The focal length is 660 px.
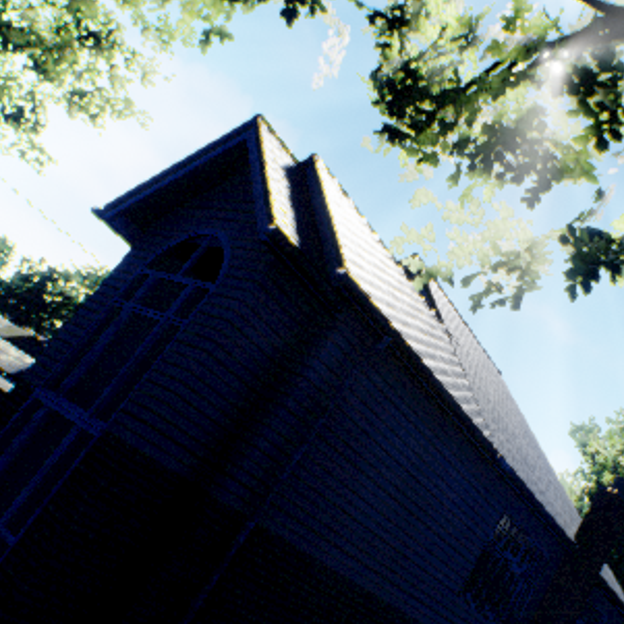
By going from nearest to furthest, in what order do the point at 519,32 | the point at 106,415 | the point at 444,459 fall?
the point at 519,32 → the point at 444,459 → the point at 106,415

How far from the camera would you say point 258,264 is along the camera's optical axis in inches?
383

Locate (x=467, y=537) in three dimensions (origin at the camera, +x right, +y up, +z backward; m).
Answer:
(3.05, -4.45, -12.31)

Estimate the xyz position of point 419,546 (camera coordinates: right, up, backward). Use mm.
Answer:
(1951, -4249, -11459)

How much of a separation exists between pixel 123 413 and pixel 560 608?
11019 millimetres

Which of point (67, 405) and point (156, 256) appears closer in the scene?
point (67, 405)

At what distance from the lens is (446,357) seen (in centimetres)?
1285

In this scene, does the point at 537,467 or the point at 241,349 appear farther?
the point at 537,467

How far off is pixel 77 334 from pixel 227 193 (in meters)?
3.33

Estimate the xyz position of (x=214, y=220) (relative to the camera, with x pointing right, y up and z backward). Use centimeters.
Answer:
(-144, 139, -1148)

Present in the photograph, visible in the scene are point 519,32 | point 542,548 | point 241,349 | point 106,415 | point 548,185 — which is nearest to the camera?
point 548,185

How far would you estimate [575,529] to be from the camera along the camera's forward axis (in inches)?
634

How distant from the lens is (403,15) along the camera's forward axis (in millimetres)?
5242

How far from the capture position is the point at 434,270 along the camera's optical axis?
3.95 meters

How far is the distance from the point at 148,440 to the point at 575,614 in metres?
11.6

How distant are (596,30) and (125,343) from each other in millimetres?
10606

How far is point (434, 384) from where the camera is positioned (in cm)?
1047

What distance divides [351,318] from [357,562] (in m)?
4.08

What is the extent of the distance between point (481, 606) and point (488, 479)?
57.8 ft

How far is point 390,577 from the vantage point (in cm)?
1110

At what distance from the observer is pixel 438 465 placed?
37.6 ft

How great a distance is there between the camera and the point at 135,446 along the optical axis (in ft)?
28.5

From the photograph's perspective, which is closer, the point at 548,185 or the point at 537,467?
the point at 548,185
